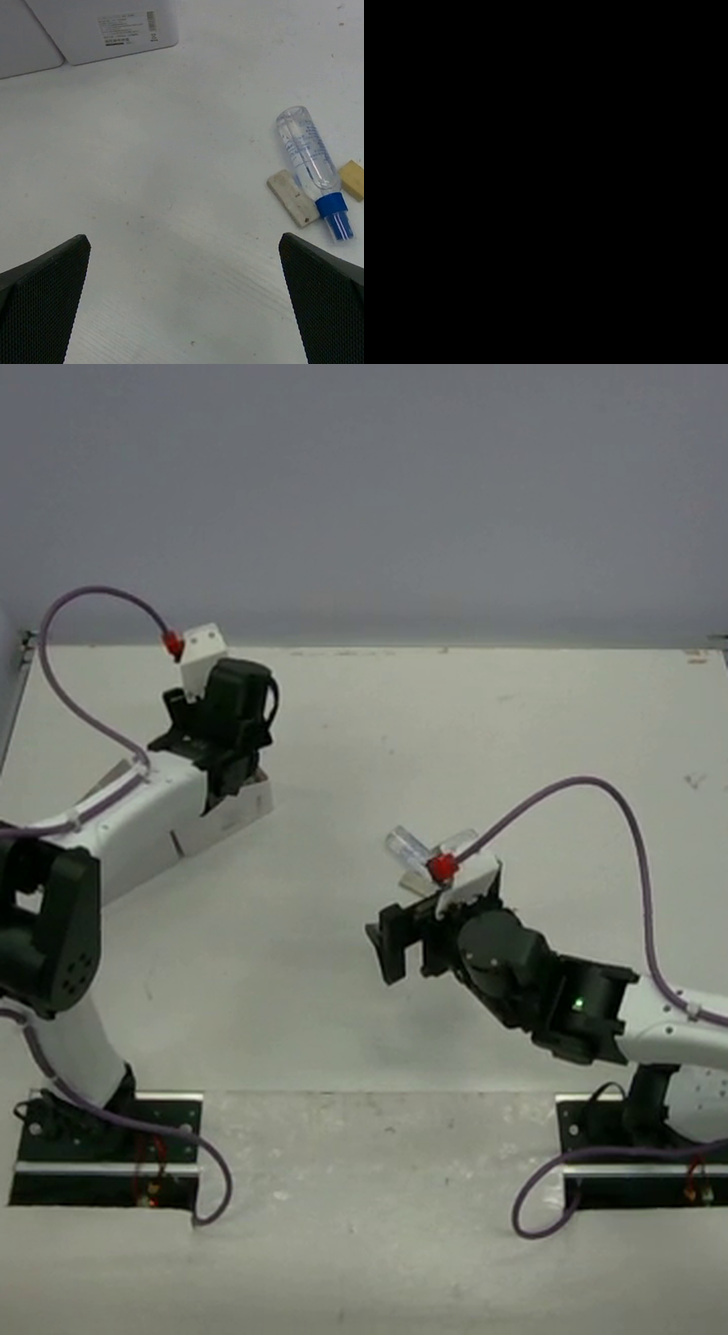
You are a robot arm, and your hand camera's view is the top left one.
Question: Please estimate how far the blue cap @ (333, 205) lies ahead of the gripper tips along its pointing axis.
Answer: 8.4 cm

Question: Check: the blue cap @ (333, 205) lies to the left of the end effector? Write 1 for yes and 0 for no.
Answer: 0

